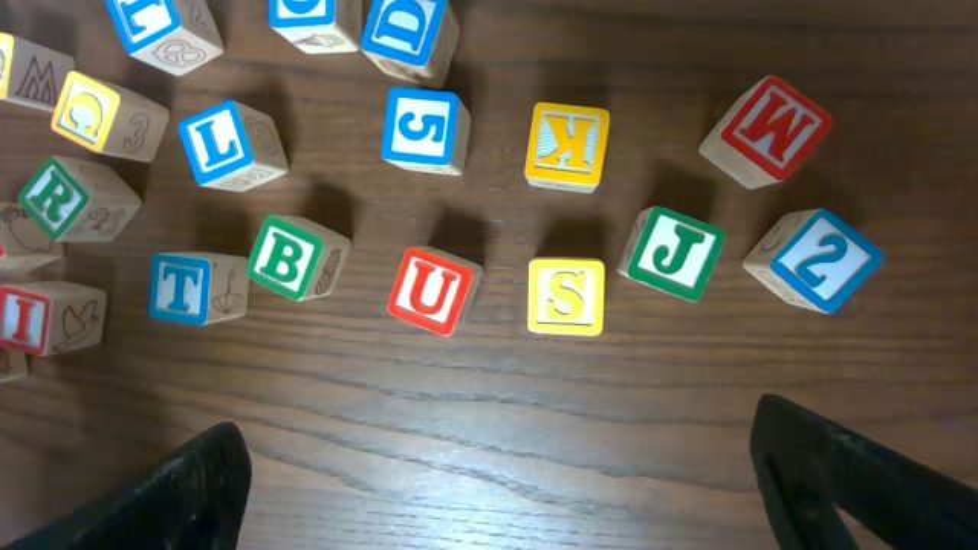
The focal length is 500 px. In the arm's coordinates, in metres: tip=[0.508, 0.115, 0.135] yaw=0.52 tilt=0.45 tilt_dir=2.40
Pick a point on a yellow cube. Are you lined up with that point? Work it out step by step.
Yellow cube: pixel (566, 306)
Going straight down, the gripper lands at: (528, 347)
Error right in the picture ≈ 0.017 m
Error up in the picture ≈ 0.021 m
Picture right, in the arm's axes = (cos(yaw), sin(yaw)) = (cos(0.52), sin(0.52)) = (0.868, 0.497)
Picture up, in the arm's axes = (-sin(yaw), cos(yaw)) = (-0.497, 0.868)
Move = error right × picture right + error up × picture up = 0.017 × (0.868, 0.497) + 0.021 × (-0.497, 0.868) = (0.004, 0.027) m
Target = tip + move = (0.508, 0.115) + (0.004, 0.027) = (0.512, 0.142) m
Length of the move = √(0.004² + 0.027²) = 0.027 m
Lined up (within 0.02 m)? 0.027 ≥ 0.02, so no
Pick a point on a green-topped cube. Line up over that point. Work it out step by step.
Green-topped cube: pixel (670, 257)
Going straight down, the gripper lands at: (528, 347)
Error right in the picture ≈ 0.057 m
Error up in the picture ≈ 0.041 m
Picture right, in the arm's axes = (cos(yaw), sin(yaw)) = (cos(0.52), sin(0.52)) = (0.868, 0.497)
Picture up, in the arm's axes = (-sin(yaw), cos(yaw)) = (-0.497, 0.868)
Move = error right × picture right + error up × picture up = 0.057 × (0.868, 0.497) + 0.041 × (-0.497, 0.868) = (0.029, 0.064) m
Target = tip + move = (0.508, 0.115) + (0.029, 0.064) = (0.537, 0.179) m
Length of the move = √(0.029² + 0.064²) = 0.070 m
Lined up before the move (within 0.02 m)? 0.070 ≥ 0.02, so no
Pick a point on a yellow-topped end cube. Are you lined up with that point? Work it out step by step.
Yellow-topped end cube: pixel (86, 109)
Going straight down, the gripper lands at: (528, 347)
Error right in the picture ≈ -0.202 m
Error up in the picture ≈ 0.109 m
Picture right, in the arm's axes = (cos(yaw), sin(yaw)) = (cos(0.52), sin(0.52)) = (0.868, 0.497)
Picture up, in the arm's axes = (-sin(yaw), cos(yaw)) = (-0.497, 0.868)
Move = error right × picture right + error up × picture up = -0.202 × (0.868, 0.497) + 0.109 × (-0.497, 0.868) = (-0.230, -0.006) m
Target = tip + move = (0.508, 0.115) + (-0.230, -0.006) = (0.278, 0.109) m
Length of the move = √((-0.230)² + (-0.006)²) = 0.230 m
Lined up (within 0.02 m)? 0.230 ≥ 0.02, so no
